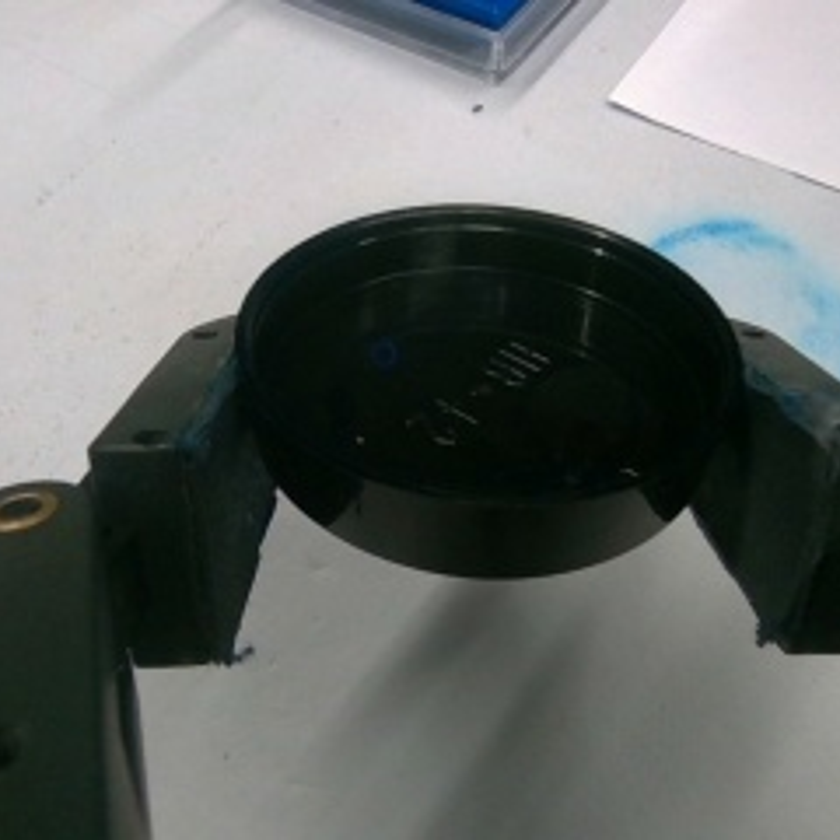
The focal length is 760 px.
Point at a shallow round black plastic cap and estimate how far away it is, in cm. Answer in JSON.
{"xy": [488, 358], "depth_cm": 10.2}
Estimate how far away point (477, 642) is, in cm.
13.1
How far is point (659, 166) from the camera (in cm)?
17.5
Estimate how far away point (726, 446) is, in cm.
9.2
